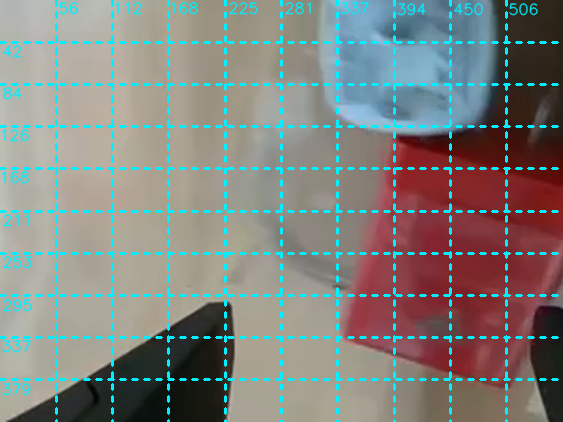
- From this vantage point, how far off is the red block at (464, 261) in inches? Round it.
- Judging by eye, the red block at (464, 261) is 5 in from the camera.
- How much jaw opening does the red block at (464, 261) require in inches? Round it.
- The span of the red block at (464, 261) from edge to edge is 2 in.
